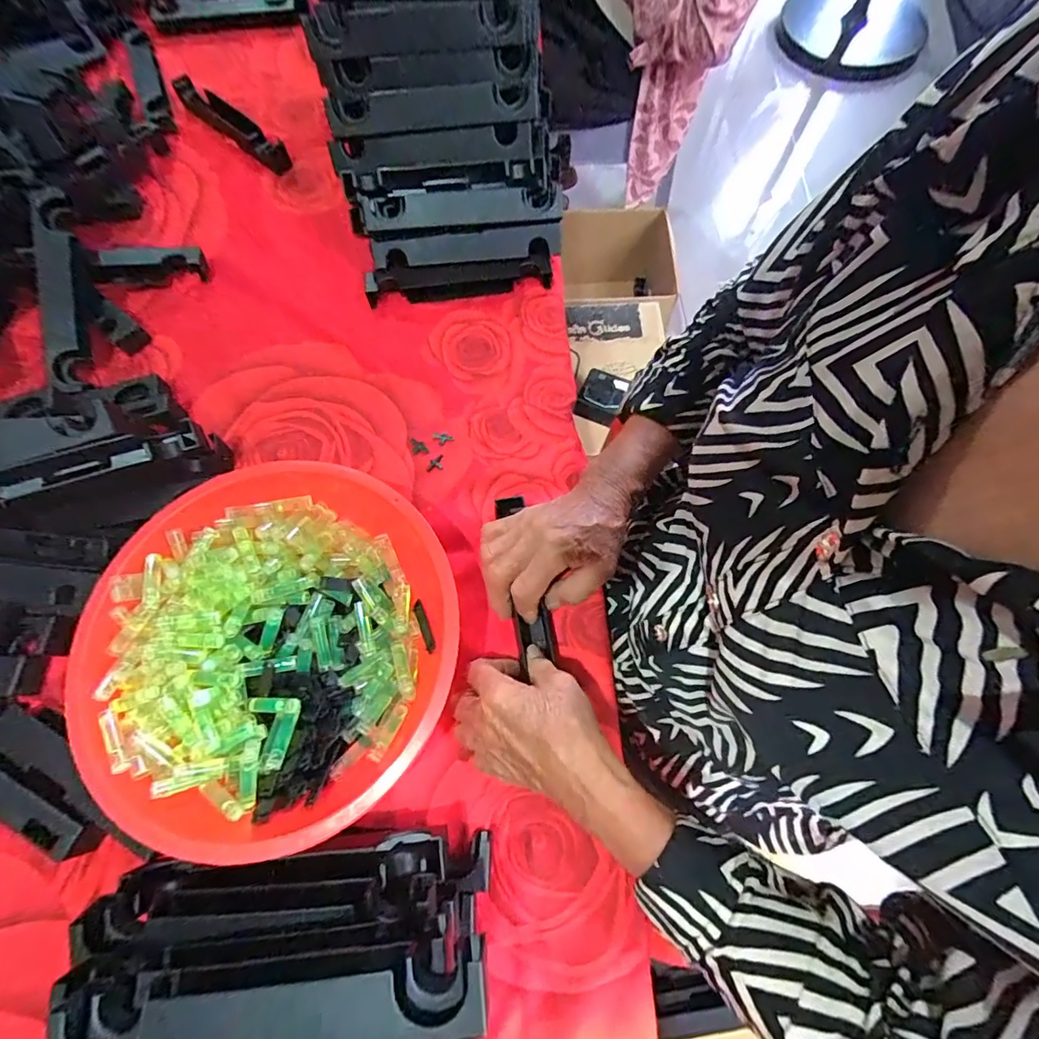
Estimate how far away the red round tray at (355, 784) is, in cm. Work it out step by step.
Endpoints: (261, 464), (261, 861)
Actual size ≈ 29.0 cm
Size in pixels = 861 - 464 = 397 px
Focal length ≈ 490 px
Distance from the camera = focal length * actual size / size in pixels = 490 * 29.0 / 397 = 35.8 cm
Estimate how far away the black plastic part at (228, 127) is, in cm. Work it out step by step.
Endpoints: (172, 80), (292, 168)
Actual size ≈ 17.9 cm
Size in pixels = sqrt((292 - 172)^2 + (168 - 80)^2) = 149 px
Distance from the camera = focal length * actual size / size in pixels = 490 * 17.9 / 149 = 58.9 cm
